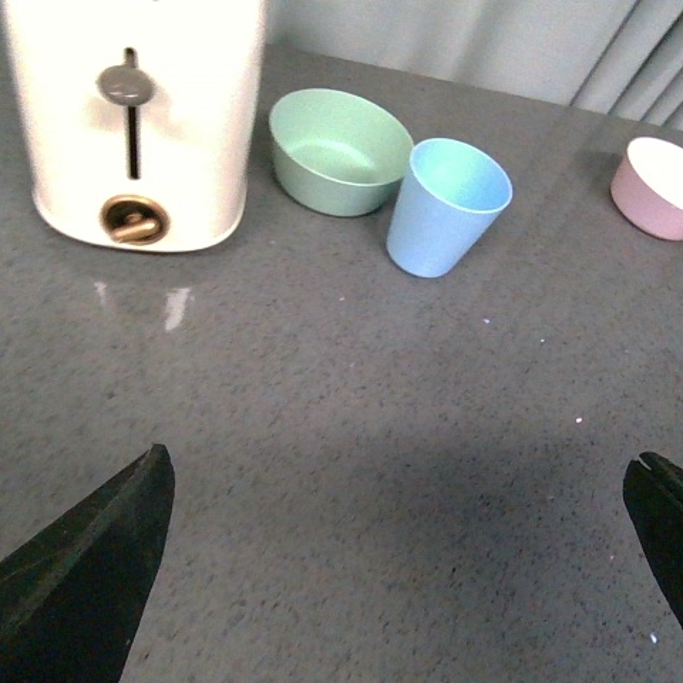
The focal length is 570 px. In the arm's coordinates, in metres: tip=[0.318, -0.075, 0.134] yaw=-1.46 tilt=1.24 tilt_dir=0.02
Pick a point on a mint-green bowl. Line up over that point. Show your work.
Mint-green bowl: pixel (339, 148)
Going straight down, the gripper lands at: (229, 681)
Error right in the picture ≈ 0.036 m
Error up in the picture ≈ 0.409 m
Picture right, in the arm's axes = (cos(yaw), sin(yaw)) = (cos(-1.46), sin(-1.46)) = (0.111, -0.994)
Picture up, in the arm's axes = (-sin(yaw), cos(yaw)) = (0.994, 0.111)
Move = error right * picture right + error up * picture up = 0.036 * (0.111, -0.994) + 0.409 * (0.994, 0.111) = (0.411, 0.010) m
New position = tip + move = (0.318, -0.075) + (0.411, 0.010) = (0.729, -0.065) m
Distance to move = sqrt(0.411^2 + 0.010^2) = 0.411 m
Lined up already (within 0.02 m)? 0.411 >= 0.02, so no
